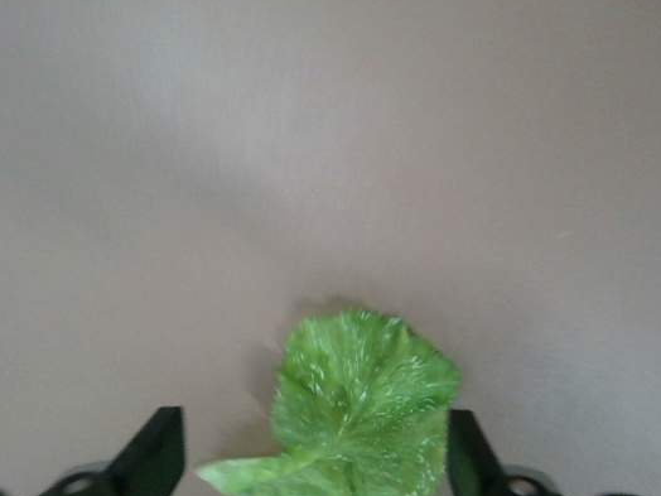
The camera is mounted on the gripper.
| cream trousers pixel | No cream trousers in this image |
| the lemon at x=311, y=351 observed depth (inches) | No lemon in view |
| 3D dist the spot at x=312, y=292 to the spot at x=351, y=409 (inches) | 3.0 |
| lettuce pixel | x=348, y=417 |
